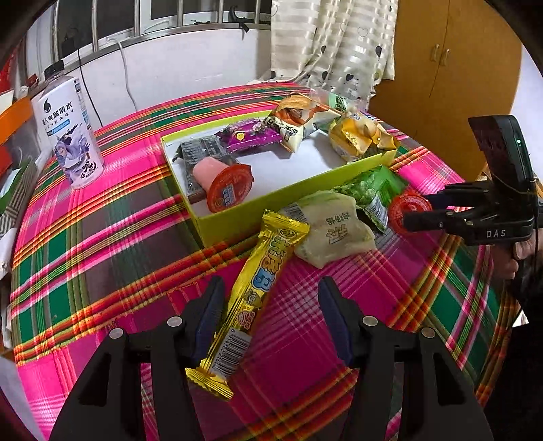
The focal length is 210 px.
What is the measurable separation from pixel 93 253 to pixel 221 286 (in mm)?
143

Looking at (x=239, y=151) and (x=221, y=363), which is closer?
(x=221, y=363)

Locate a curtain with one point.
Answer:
[340, 41]

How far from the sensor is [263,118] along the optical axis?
267 mm

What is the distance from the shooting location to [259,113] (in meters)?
0.261

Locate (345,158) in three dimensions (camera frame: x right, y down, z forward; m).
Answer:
(0.095, -0.086, 0.237)

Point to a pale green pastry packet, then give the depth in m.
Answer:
[334,231], 0.153 m

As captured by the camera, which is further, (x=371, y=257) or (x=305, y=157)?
(x=305, y=157)

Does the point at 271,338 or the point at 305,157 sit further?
the point at 305,157

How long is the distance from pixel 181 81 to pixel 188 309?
2.405ft

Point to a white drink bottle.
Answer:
(71, 136)

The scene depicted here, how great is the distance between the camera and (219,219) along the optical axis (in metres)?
0.143

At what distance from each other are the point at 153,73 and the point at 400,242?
29.77 inches

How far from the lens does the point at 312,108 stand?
0.212m

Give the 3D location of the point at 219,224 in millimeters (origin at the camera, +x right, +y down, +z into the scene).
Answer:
(-36, -2, 147)

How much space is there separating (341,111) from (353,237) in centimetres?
21.2

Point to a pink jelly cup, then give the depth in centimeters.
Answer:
[223, 187], 15.3 centimeters

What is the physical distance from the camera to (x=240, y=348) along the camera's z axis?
102mm

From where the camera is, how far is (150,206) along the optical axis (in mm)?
184

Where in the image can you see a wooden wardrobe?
[441,85]

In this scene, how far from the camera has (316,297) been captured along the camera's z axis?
0.141m

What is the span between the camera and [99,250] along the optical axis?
0.146m

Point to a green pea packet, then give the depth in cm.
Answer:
(370, 190), 17.4 cm
